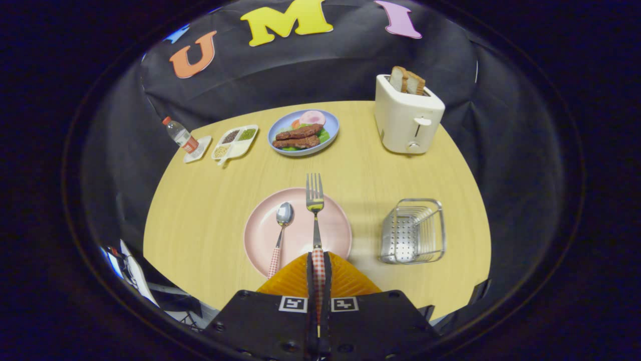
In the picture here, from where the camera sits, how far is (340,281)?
3.45 inches

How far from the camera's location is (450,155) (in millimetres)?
361

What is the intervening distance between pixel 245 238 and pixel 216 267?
13.0 cm

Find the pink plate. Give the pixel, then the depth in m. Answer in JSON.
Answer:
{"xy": [260, 236], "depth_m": 0.279}

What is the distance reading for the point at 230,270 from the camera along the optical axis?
241 millimetres

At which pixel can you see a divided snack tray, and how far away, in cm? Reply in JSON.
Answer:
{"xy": [235, 142], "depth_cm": 44.6}

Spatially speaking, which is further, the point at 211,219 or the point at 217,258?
the point at 211,219

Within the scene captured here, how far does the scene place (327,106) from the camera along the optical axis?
0.537 m

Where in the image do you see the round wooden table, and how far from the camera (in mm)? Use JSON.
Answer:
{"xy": [200, 211], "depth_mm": 330}

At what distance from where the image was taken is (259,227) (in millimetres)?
289

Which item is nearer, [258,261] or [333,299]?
[333,299]

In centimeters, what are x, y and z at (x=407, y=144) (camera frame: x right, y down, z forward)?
(19.3, -10.5, 33.4)

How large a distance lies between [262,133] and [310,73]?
35.1cm

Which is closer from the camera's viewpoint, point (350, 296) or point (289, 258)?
point (350, 296)

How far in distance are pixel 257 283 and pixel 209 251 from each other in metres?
0.147

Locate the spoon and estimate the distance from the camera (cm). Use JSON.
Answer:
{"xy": [283, 220], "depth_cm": 29.0}

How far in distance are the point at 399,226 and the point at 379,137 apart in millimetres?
285

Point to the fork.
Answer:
[315,200]

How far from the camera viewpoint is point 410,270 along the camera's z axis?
216 mm

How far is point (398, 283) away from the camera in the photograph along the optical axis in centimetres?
20.5

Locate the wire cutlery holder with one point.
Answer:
[413,231]

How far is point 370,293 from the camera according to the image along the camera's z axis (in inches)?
2.78

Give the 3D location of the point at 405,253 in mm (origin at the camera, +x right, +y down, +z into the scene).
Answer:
(145, 145, 238)
